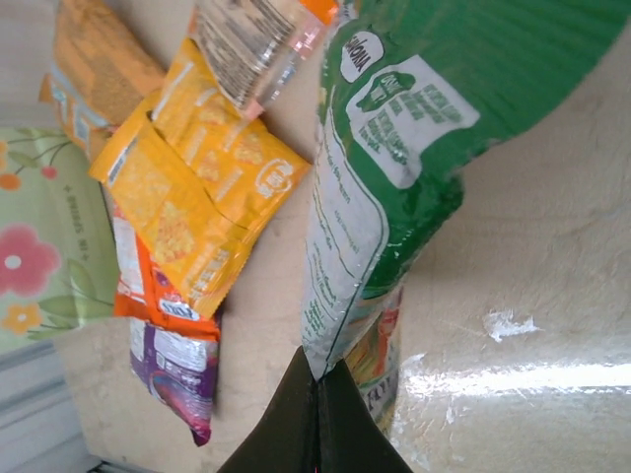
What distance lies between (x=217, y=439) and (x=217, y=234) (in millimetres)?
235

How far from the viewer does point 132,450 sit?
535 mm

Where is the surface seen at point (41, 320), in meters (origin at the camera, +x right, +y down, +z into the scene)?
(-0.255, 0.081, 0.362)

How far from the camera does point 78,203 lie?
39.3 cm

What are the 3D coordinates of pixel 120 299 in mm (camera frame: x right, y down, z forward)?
(-175, 59, 352)

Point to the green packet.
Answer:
(394, 148)

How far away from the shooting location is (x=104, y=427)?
59.9 cm

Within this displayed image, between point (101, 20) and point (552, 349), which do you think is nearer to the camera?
point (552, 349)

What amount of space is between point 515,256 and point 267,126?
0.156m

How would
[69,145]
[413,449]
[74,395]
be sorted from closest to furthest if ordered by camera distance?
[413,449], [69,145], [74,395]

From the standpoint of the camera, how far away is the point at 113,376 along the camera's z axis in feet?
1.710

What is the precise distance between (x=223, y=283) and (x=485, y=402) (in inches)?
6.72

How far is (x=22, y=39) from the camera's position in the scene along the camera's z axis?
1.620 feet

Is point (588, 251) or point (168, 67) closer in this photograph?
point (588, 251)

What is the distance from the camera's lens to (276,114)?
9.17 inches

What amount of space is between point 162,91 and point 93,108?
0.328 feet

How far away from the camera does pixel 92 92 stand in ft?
1.013

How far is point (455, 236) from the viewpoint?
0.178 m
